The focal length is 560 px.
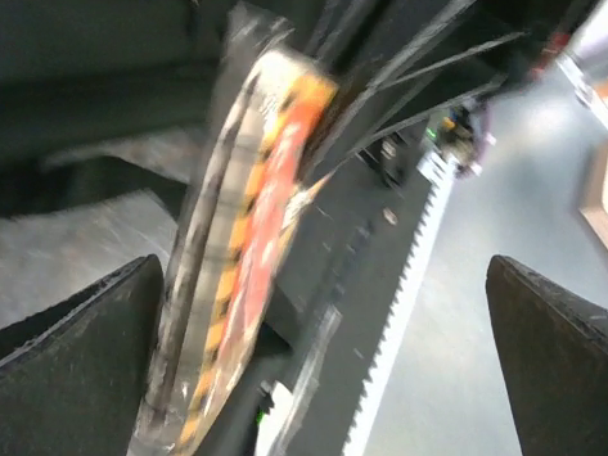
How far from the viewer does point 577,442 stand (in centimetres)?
9.4

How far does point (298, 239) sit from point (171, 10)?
0.173 metres

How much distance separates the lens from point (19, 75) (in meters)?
0.225

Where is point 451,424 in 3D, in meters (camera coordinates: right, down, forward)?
(0.116, 0.153, 0.435)

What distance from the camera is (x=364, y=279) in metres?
0.411

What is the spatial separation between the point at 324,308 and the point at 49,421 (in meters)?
0.299

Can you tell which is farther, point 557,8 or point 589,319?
point 557,8

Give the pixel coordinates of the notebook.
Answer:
(242,251)

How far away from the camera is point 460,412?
0.444 m

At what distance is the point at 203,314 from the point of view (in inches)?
5.12

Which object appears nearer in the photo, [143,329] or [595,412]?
[595,412]

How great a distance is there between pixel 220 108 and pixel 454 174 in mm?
418

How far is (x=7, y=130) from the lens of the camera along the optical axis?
9.02 inches

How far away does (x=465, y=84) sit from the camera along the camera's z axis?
0.584 ft

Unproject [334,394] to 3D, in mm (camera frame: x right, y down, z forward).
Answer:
(21, 110, 373)

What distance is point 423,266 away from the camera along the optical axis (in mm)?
454

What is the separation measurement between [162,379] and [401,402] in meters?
0.307

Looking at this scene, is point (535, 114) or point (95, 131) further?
point (535, 114)
